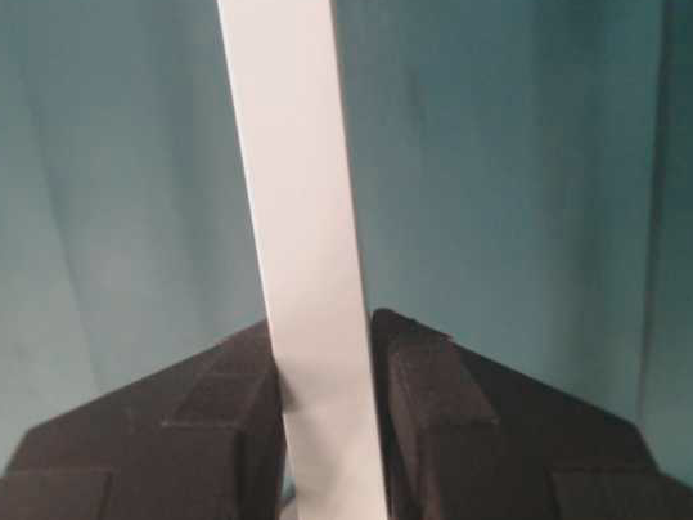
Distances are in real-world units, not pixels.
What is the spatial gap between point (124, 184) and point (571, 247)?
25.2 cm

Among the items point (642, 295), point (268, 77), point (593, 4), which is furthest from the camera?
point (642, 295)

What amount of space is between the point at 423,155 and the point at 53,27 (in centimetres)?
20.5

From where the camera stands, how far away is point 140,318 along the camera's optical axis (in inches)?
19.56

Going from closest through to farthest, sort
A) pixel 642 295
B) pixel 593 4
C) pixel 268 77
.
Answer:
pixel 268 77 < pixel 593 4 < pixel 642 295

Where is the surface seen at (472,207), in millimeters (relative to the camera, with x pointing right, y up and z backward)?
(69, 29, -463)

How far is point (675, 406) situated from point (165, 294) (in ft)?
1.02

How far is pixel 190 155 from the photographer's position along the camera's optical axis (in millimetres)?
459

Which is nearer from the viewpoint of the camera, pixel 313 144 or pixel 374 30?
pixel 313 144

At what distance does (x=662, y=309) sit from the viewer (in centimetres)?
48.0

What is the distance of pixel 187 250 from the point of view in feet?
1.57

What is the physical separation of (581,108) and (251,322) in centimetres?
22.0

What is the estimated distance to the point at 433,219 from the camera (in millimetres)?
467

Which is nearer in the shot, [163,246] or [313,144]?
[313,144]

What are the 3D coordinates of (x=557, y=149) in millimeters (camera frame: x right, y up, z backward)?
(112, 58, -449)

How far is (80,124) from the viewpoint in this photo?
455 millimetres

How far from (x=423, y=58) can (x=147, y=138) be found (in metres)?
0.15

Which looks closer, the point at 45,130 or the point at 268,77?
the point at 268,77

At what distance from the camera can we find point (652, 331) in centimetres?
48.5

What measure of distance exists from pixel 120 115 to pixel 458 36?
0.604 feet

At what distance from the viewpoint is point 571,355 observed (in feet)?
1.62

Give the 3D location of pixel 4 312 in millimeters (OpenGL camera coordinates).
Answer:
(-206, -31, -499)

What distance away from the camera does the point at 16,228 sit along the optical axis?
479 mm
